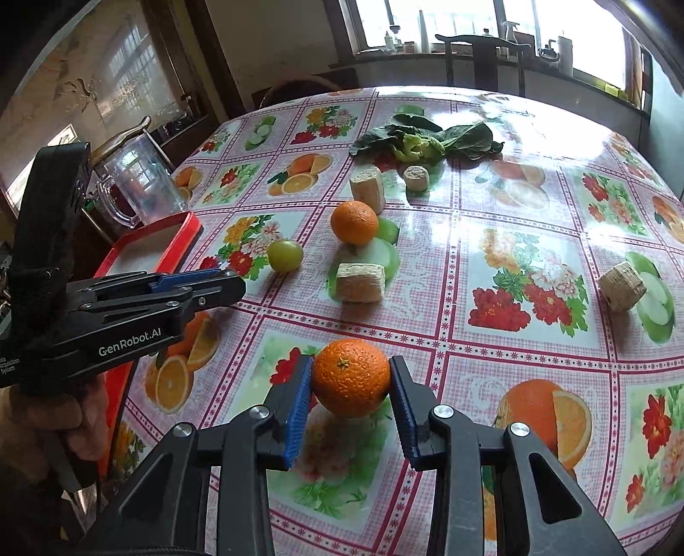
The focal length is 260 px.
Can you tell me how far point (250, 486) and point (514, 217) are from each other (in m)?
0.24

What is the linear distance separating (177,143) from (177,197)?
117.9cm

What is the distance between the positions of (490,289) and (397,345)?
2.83 inches

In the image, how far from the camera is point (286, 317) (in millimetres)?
175

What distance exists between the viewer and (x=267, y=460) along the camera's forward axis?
6.4cm

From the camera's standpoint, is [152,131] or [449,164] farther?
[152,131]

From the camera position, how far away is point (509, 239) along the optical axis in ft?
0.57

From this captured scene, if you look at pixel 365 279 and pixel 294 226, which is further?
pixel 294 226

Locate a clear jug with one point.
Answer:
(134,187)

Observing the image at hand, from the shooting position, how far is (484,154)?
233 mm

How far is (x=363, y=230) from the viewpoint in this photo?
0.18 metres

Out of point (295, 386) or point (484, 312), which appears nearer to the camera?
point (295, 386)

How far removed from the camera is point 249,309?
18.6 centimetres

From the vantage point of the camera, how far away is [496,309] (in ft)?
0.47

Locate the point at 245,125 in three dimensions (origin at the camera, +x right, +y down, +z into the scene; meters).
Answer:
(-0.195, -0.319, 0.394)

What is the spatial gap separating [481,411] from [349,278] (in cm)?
10.5

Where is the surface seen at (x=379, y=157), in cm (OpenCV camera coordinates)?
(3.6, -15.7, 27.2)

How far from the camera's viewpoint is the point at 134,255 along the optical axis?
295 mm
